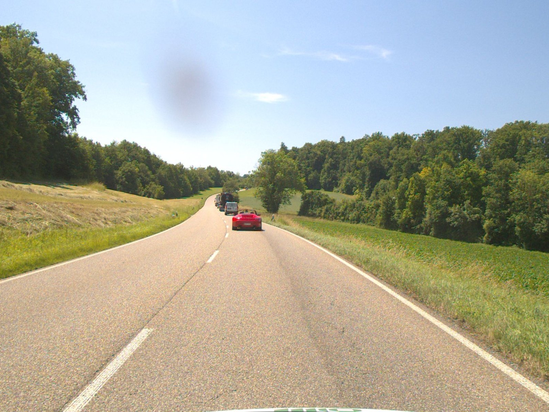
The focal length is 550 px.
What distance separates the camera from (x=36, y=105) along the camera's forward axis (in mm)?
70633

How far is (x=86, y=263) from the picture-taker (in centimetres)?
1493

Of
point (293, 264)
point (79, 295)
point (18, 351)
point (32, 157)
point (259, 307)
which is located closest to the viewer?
point (18, 351)

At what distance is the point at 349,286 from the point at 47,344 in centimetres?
609

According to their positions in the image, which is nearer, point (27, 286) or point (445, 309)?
point (445, 309)

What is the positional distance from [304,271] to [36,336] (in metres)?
7.47

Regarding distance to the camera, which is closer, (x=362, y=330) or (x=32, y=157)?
(x=362, y=330)

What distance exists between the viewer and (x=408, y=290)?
1036 cm

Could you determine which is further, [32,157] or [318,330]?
[32,157]

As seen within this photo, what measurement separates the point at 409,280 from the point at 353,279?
1223 millimetres

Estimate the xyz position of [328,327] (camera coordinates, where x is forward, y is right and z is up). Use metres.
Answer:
(7.09, 0.69, -1.48)

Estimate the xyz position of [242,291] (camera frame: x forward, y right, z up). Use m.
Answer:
(9.97, -0.57, -1.46)

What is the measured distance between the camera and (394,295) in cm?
973

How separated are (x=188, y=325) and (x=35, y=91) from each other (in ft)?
233

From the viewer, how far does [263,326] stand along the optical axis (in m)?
7.11

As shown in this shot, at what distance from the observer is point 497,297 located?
28.1 ft

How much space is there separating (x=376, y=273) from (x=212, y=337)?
7.20 meters

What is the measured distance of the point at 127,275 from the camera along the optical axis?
40.7 ft

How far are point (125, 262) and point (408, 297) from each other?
8.46 meters

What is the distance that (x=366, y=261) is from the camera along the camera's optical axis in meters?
14.7

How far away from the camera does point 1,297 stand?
9.41 metres

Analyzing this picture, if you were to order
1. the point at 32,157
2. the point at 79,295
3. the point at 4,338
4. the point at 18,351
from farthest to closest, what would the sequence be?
the point at 32,157 > the point at 79,295 > the point at 4,338 > the point at 18,351

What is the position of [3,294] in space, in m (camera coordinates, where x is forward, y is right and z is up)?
(9.71, -4.68, -1.46)
